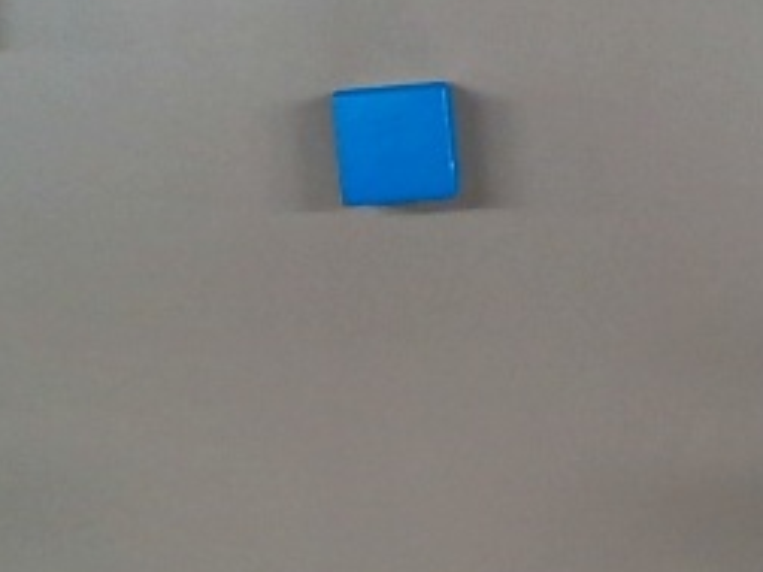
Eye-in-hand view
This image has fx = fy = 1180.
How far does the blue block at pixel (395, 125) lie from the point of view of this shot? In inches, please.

19.8 in

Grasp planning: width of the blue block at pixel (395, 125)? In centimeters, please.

5.1 cm

